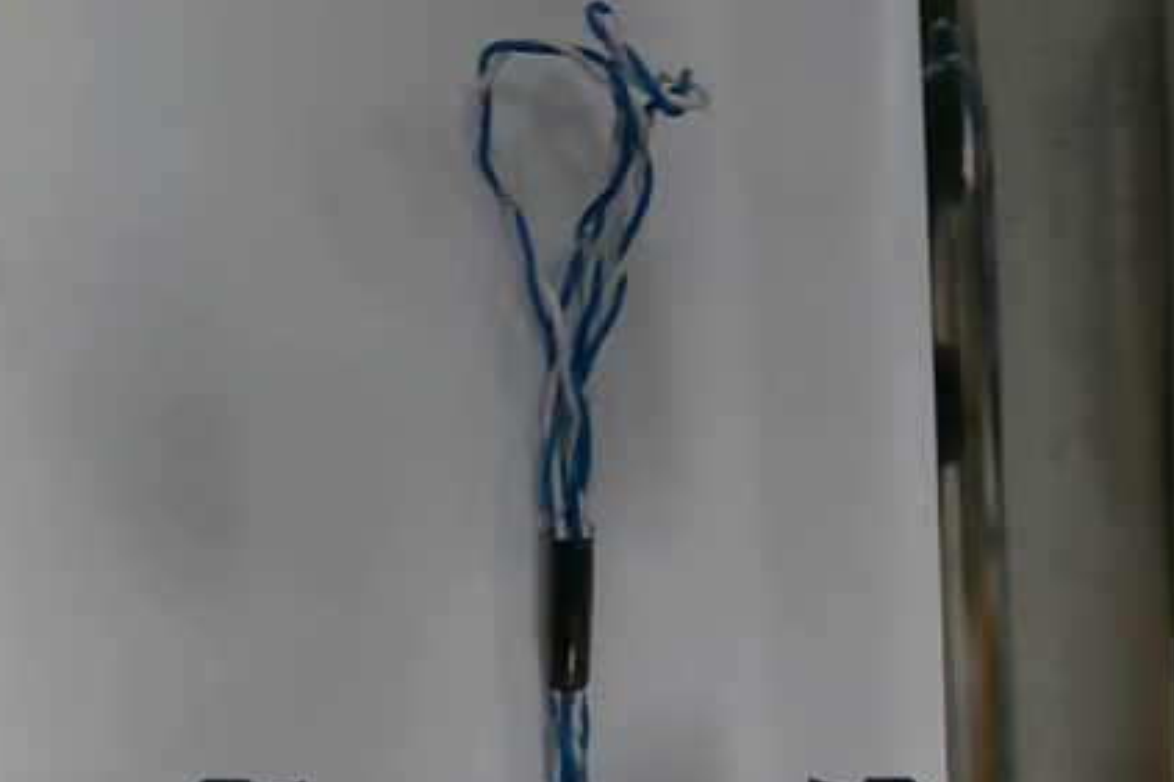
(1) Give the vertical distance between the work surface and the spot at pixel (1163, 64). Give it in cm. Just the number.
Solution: 2.9
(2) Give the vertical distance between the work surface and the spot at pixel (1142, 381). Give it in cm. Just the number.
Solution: 2.6
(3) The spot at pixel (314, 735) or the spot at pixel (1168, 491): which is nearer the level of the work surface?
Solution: spot at pixel (314, 735)
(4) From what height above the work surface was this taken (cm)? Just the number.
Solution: 12.8
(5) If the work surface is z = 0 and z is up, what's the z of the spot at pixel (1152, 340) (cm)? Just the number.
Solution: 2.7
